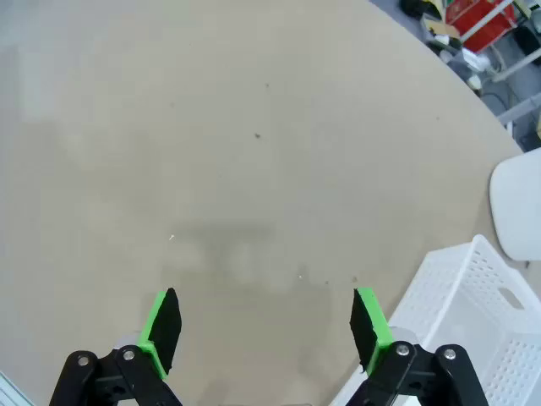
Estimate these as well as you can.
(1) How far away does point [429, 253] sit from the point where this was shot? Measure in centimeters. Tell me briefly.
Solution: Point [429, 253] sits 27.2 centimeters from the camera.
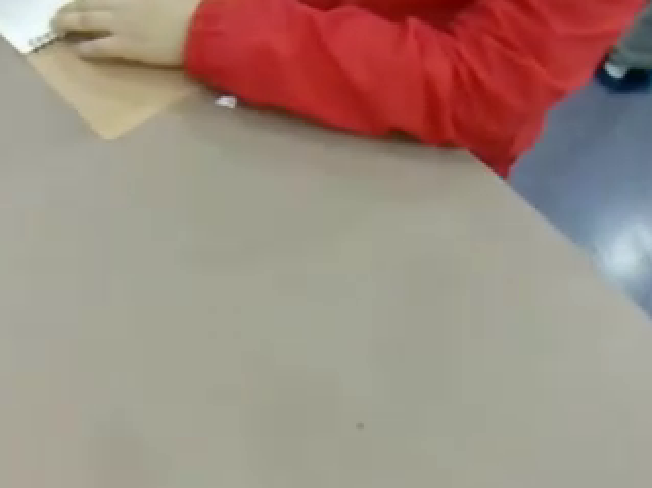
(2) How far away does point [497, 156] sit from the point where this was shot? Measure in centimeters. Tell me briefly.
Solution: Point [497, 156] sits 70.0 centimeters from the camera.
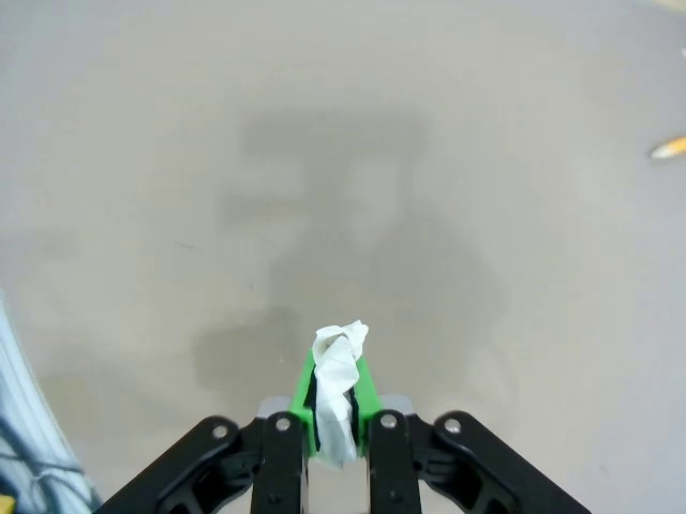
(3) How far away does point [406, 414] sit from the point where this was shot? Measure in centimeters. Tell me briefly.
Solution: Point [406, 414] sits 10.5 centimeters from the camera.
